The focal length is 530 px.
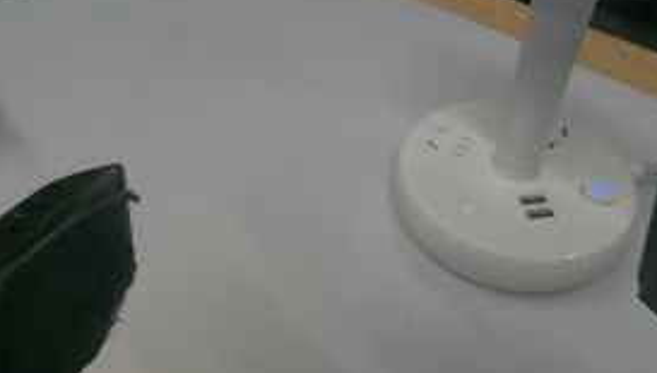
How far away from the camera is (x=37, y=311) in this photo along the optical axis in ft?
0.211

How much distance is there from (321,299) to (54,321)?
18.3 centimetres

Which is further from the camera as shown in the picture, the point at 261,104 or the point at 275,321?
the point at 261,104

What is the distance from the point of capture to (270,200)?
0.288m

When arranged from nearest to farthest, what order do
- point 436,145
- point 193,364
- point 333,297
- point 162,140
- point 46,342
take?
point 46,342
point 193,364
point 333,297
point 436,145
point 162,140

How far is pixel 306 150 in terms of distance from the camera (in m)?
0.316

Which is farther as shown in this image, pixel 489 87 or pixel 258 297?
pixel 489 87

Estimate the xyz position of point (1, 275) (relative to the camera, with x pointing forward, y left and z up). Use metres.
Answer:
(0.059, 0.036, -0.010)

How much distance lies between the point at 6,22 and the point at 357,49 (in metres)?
0.297

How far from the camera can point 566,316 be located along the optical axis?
0.776 feet

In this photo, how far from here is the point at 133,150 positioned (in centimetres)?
31.7

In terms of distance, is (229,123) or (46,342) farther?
(229,123)

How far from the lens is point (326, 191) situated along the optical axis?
0.958 ft

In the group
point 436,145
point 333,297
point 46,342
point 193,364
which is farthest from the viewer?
point 436,145

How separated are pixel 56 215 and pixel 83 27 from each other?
16.27 inches

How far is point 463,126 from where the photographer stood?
11.17 inches

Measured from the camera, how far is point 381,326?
0.234 metres

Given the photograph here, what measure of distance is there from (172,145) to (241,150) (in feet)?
0.144

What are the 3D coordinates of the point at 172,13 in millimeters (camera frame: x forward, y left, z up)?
(441, 134, 149)

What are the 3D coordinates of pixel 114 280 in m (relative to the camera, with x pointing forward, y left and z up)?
(0.080, 0.032, -0.014)

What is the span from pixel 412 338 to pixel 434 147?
0.319ft

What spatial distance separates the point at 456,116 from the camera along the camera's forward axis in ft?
0.949

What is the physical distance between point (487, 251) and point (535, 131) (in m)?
0.059
